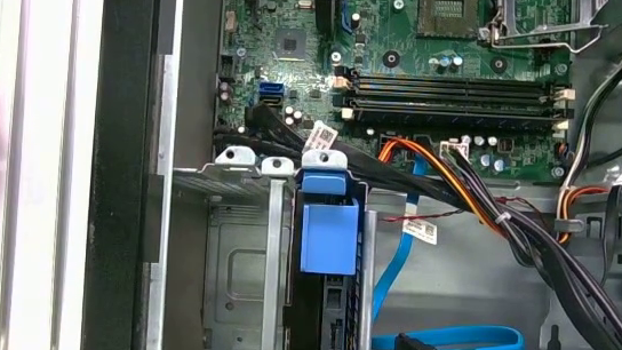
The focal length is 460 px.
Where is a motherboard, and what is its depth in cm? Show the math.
Pixel: (364, 34)
Edges: (222, 50), (570, 58)
Span in pixels = √((570 - 222)² + (58 - 50)²) = 348 px
Physical span ≈ 24.6 cm
Distance from the camera = focal length · physical span / span in pixels = 460 · 24.6 / 348 = 32.5 cm
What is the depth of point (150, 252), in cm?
16.4
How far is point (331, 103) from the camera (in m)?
0.317
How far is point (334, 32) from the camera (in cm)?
30.9
